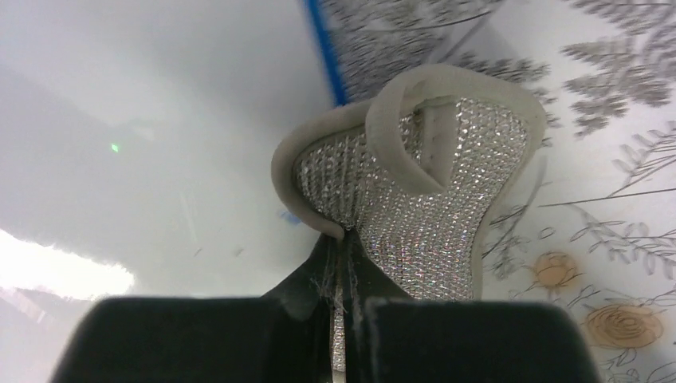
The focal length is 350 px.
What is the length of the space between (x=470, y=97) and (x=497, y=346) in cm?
11.4

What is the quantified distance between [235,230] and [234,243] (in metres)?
0.011

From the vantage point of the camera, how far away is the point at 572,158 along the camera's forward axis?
5.23 inches

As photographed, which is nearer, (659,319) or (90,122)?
(659,319)

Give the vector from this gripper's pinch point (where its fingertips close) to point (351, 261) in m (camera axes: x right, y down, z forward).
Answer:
(0.004, 0.002, -0.043)

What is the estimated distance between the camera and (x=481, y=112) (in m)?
0.130

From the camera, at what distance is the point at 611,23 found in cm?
11.1

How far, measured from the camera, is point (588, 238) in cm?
14.3

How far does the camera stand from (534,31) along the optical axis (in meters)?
0.120

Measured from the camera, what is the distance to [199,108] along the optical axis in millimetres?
191

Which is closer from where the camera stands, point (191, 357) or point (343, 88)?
point (191, 357)

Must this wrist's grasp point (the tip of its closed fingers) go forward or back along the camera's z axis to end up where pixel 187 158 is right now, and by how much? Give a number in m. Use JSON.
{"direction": "forward", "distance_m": 0.059}

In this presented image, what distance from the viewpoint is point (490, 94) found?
12.7 centimetres

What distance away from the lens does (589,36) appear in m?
0.114

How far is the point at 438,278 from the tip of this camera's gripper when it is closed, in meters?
0.050

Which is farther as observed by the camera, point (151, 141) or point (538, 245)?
point (151, 141)

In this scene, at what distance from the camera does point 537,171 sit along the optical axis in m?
0.140

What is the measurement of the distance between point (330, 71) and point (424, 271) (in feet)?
0.326

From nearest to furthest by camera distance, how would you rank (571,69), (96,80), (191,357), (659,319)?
(191,357) → (571,69) → (659,319) → (96,80)

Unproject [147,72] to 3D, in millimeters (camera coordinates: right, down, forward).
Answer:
(-105, -67, 185)

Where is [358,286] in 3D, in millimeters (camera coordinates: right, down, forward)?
(4, 23, 87)

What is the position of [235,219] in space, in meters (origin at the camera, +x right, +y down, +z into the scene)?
(-0.068, 0.016, 0.222)

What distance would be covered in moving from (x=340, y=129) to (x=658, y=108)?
108 mm

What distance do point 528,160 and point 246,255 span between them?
0.178m

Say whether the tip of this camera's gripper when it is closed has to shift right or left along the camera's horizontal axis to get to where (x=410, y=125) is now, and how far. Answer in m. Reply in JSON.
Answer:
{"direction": "right", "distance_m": 0.027}

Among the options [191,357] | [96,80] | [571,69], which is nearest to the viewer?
[191,357]
